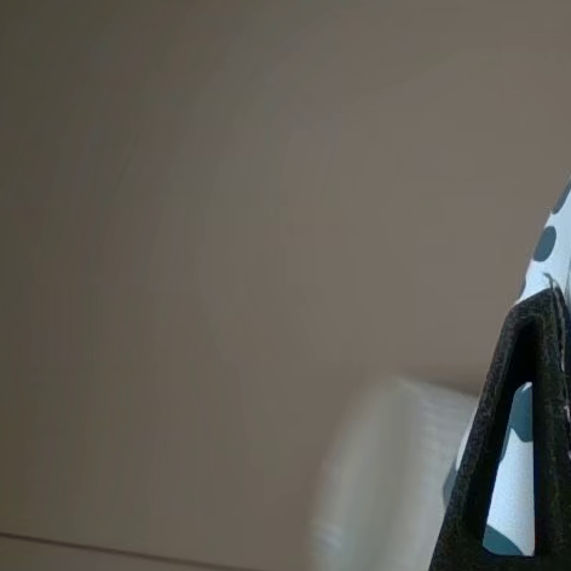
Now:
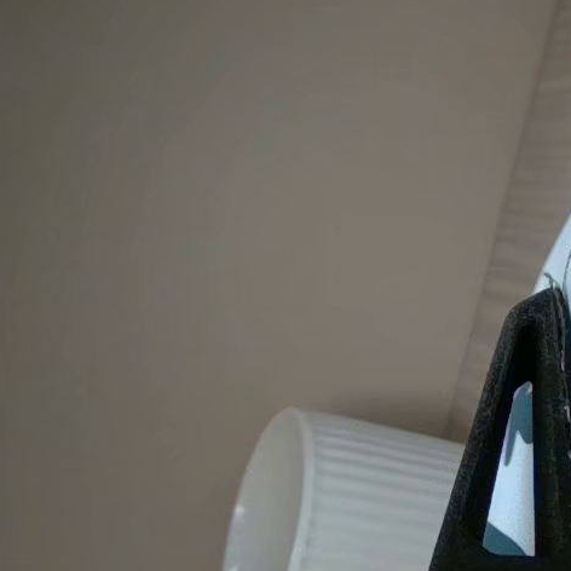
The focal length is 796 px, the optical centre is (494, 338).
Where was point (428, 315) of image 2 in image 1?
[510, 296]
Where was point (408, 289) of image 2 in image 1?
[492, 271]
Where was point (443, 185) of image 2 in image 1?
[529, 173]
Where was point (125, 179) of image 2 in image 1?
[239, 158]
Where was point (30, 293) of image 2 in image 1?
[151, 262]
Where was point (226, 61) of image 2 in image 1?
[335, 49]
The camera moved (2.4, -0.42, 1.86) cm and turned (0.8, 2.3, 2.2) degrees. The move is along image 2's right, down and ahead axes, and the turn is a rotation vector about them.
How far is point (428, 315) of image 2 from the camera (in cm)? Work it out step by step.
Match in image 1: (510, 296)
Lens distortion: small
With the camera's turn undone = (510, 296) rotated by (-0.8, -2.3, -2.2) degrees = (477, 307)
Disparity in x = 477 - 428 = 49 px
Pixels from centre = 477 - 494 = -17 px
Depth = (focal length * move right - pixels from centre * move ahead) / disparity = (796 * 2.4 - (-17) * 1.86) / 49 = (1910.4 - (-31.62)) / 49 = 1942.02 / 49 = 39.6 cm
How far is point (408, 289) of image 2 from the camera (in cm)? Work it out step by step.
Match in image 1: (492, 271)
Lens distortion: small
With the camera's turn undone = (492, 271) rotated by (-0.8, -2.3, -2.2) degrees = (458, 283)
Disparity in x = 458 - 408 = 50 px
Pixels from centre = 458 - 494 = -36 px
Depth = (focal length * move right - pixels from centre * move ahead) / disparity = (796 * 2.4 - (-36) * 1.86) / 50 = (1910.4 - (-66.96)) / 50 = 1977.36 / 50 = 39.5 cm
